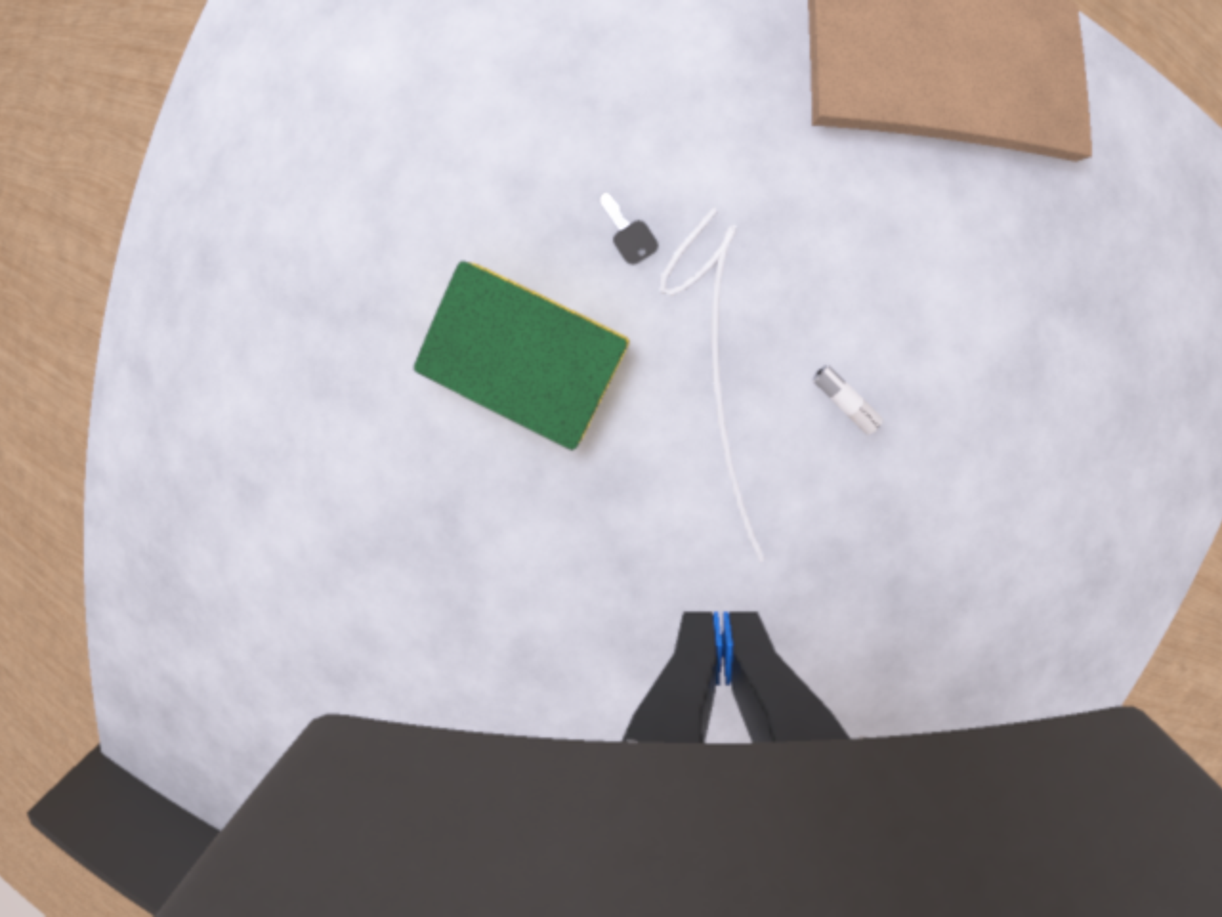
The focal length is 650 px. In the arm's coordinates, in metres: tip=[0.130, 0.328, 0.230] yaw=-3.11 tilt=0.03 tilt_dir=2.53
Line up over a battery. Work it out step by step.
Battery: at (848, 400)
Spot straight below the gripper: (690, 437)
Gap right in the picture ~ 0.096 m
Gap up in the picture ~ 0.027 m
Picture right, in the arm's axes = (cos(yaw), sin(yaw)) = (cos(-3.11), sin(-3.11)) = (-1.000, -0.032)
Picture up, in the arm's axes = (-sin(yaw), cos(yaw)) = (0.032, -1.000)
Move = gap right * picture right + gap up * picture up = 0.096 * (-1.000, -0.032) + 0.027 * (0.032, -1.000) = (-0.095, -0.030) m
Target = tip + move = (0.130, 0.328) + (-0.095, -0.030) = (0.035, 0.298) m
Distance to move = sqrt((-0.095)**2 + (-0.030)**2) = 0.100 m
Already lined up (within 0.02 m)? 0.100 >= 0.02, so no
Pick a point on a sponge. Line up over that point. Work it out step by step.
Sponge: at (520, 354)
Spot straight below the gripper: (690, 437)
Gap right in the picture ~ -0.098 m
Gap up in the picture ~ 0.053 m
Picture right, in the arm's axes = (cos(yaw), sin(yaw)) = (cos(-3.11), sin(-3.11)) = (-1.000, -0.032)
Picture up, in the arm's axes = (-sin(yaw), cos(yaw)) = (0.032, -1.000)
Move = gap right * picture right + gap up * picture up = -0.098 * (-1.000, -0.032) + 0.053 * (0.032, -1.000) = (0.100, -0.050) m
Target = tip + move = (0.130, 0.328) + (0.100, -0.050) = (0.230, 0.278) m
Distance to move = sqrt(0.100**2 + (-0.050)**2) = 0.112 m
Already lined up (within 0.02 m)? 0.112 >= 0.02, so no
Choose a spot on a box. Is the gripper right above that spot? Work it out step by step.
Box: at (953, 71)
Spot straight below the gripper: (690, 437)
Gap right in the picture ~ 0.158 m
Gap up in the picture ~ 0.240 m
Picture right, in the arm's axes = (cos(yaw), sin(yaw)) = (cos(-3.11), sin(-3.11)) = (-1.000, -0.032)
Picture up, in the arm's axes = (-sin(yaw), cos(yaw)) = (0.032, -1.000)
Move = gap right * picture right + gap up * picture up = 0.158 * (-1.000, -0.032) + 0.240 * (0.032, -1.000) = (-0.150, -0.245) m
Target = tip + move = (0.130, 0.328) + (-0.150, -0.245) = (-0.020, 0.083) m
Distance to move = sqrt((-0.150)**2 + (-0.245)**2) = 0.287 m
Lined up (within 0.02 m)? 0.287 >= 0.02, so no
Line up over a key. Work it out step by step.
Key: at (631, 235)
Spot straight below the gripper: (690, 437)
Gap right in the picture ~ -0.037 m
Gap up in the picture ~ 0.122 m
Picture right, in the arm's axes = (cos(yaw), sin(yaw)) = (cos(-3.11), sin(-3.11)) = (-1.000, -0.032)
Picture up, in the arm's axes = (-sin(yaw), cos(yaw)) = (0.032, -1.000)
Move = gap right * picture right + gap up * picture up = -0.037 * (-1.000, -0.032) + 0.122 * (0.032, -1.000) = (0.041, -0.121) m
Target = tip + move = (0.130, 0.328) + (0.041, -0.121) = (0.171, 0.207) m
Distance to move = sqrt(0.041**2 + (-0.121)**2) = 0.128 m
Already lined up (within 0.02 m)? 0.128 >= 0.02, so no
